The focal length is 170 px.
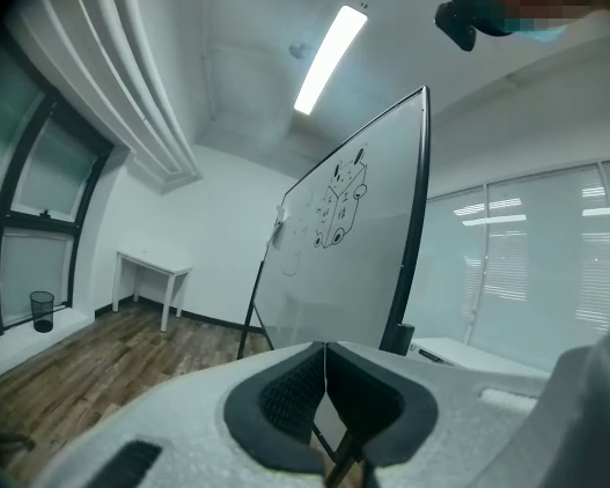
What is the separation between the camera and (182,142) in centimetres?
157.1

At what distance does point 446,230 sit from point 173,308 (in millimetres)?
3743

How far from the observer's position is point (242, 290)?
2.536 m

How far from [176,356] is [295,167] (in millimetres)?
3100

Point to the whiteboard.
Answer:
(347, 256)

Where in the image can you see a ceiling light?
(330,59)

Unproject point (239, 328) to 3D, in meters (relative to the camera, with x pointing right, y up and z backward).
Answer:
(-1.042, -1.292, -2.470)

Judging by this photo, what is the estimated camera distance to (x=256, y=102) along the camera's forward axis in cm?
240.1

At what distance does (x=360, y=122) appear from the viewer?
2.375 metres

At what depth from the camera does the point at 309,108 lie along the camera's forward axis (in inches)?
68.42

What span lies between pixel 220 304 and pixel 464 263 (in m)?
3.112

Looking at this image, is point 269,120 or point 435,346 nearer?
point 435,346

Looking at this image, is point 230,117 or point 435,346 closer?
point 435,346

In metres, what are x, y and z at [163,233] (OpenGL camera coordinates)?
(-2.093, 0.193, -2.277)

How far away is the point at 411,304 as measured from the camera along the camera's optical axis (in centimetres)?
167.3

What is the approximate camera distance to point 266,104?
7.961 feet

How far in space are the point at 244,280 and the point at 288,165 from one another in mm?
2006

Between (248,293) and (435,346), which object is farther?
(248,293)

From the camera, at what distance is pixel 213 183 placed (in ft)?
8.283
